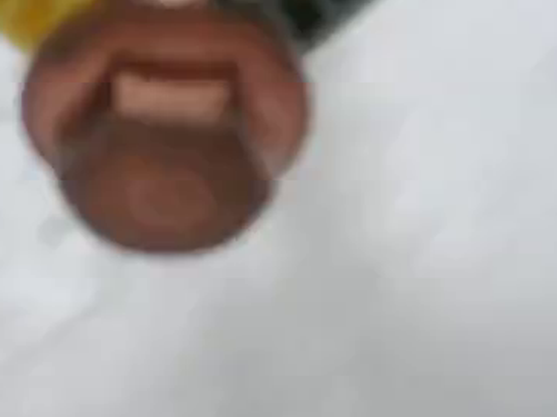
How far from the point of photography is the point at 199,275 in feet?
0.525

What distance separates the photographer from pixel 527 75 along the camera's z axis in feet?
0.502

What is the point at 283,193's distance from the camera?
0.155 meters

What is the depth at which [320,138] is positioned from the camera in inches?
5.90

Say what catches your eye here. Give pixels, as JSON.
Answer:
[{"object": "copper bolt", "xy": [164, 147]}]

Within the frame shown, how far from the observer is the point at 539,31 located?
14.9 centimetres

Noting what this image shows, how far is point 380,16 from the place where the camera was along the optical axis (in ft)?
0.463
